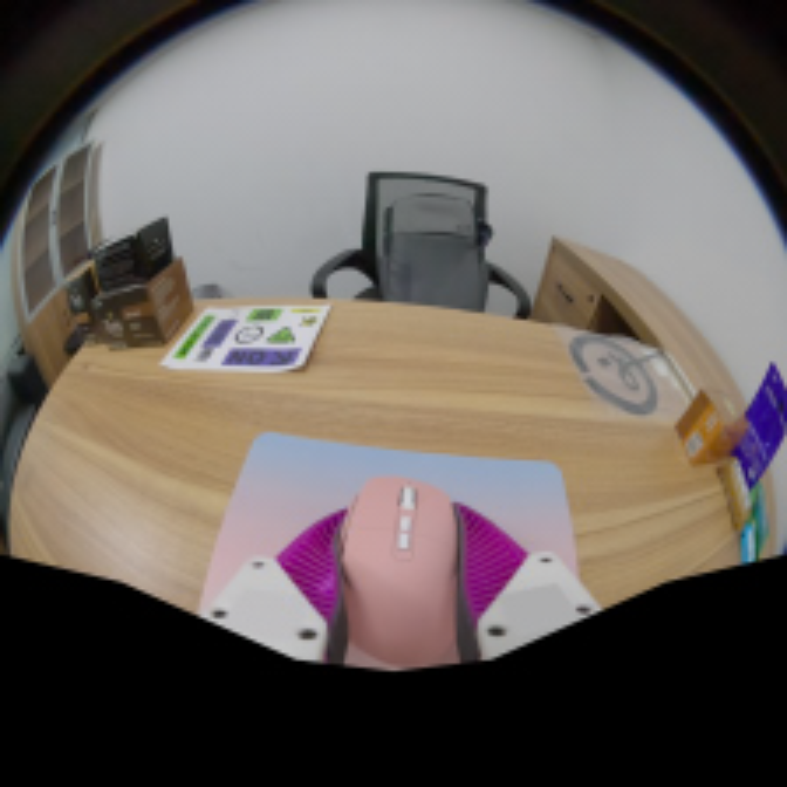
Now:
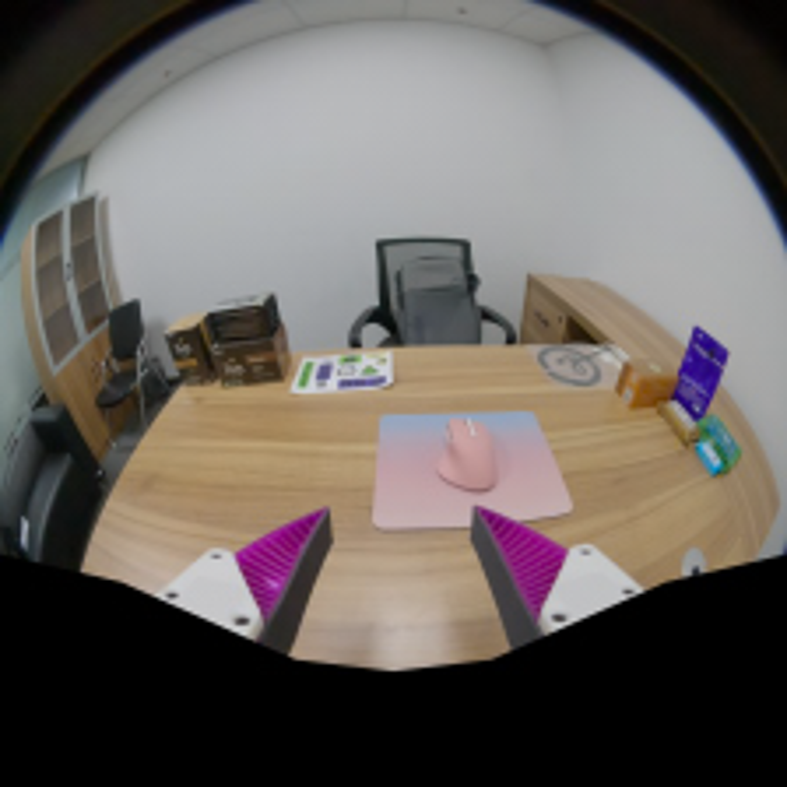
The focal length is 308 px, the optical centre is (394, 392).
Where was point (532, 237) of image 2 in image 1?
[561, 200]
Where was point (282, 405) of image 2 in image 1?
[144, 386]
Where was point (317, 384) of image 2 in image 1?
[200, 354]
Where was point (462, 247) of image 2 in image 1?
[475, 191]
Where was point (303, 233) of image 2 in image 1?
[291, 165]
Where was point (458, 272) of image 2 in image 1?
[467, 218]
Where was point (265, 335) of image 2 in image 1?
[139, 280]
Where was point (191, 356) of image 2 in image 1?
[83, 310]
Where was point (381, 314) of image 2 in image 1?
[362, 258]
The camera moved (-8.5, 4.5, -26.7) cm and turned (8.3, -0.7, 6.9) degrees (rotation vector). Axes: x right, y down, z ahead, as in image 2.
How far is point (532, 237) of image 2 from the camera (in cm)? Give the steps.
In image 1: (561, 200)
Lens distortion: too large to triangulate
Depth by eye ≈ 150.6 cm
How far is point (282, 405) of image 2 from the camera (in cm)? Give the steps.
In image 1: (144, 386)
Lens distortion: too large to triangulate
Depth by eye ≈ 54.1 cm
